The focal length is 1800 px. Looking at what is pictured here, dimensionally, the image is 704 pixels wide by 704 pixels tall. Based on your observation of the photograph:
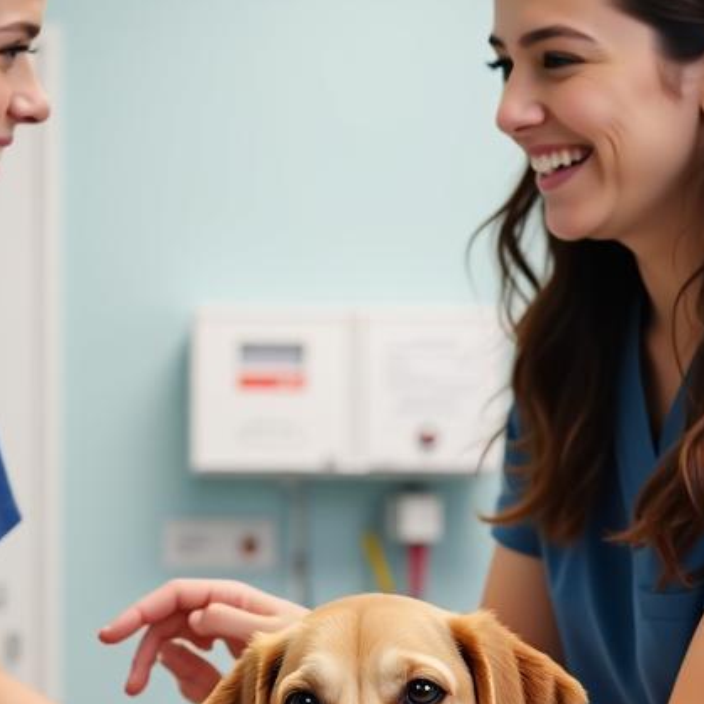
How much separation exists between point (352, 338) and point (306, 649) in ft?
8.76

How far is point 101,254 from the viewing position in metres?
3.96

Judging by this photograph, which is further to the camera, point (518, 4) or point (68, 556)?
point (68, 556)

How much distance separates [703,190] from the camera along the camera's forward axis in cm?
150

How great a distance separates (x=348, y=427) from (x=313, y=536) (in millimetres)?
283

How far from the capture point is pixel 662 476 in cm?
139

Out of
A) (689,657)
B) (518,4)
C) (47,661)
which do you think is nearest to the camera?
(689,657)

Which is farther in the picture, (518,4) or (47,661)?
(47,661)

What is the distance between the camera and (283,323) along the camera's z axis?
12.7 ft

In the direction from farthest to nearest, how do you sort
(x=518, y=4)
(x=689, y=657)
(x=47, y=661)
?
(x=47, y=661), (x=518, y=4), (x=689, y=657)

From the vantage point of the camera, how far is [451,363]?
388 cm

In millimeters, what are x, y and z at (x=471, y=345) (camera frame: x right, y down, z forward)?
(254, -12, 3903)

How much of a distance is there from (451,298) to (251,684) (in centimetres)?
287

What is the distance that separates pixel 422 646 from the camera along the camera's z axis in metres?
1.21

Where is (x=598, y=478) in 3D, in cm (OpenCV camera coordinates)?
(21, 11, 157)

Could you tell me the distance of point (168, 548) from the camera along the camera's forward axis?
3.92 m

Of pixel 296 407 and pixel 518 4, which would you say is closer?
pixel 518 4

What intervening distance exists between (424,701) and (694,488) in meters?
0.28

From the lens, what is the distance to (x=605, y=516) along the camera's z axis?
1563 millimetres

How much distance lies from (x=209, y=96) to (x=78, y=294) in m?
0.53

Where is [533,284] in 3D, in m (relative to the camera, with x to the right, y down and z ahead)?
(0.17, -0.06, 1.73)

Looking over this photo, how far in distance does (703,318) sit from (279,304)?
2.61 meters

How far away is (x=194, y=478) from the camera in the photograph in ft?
13.0
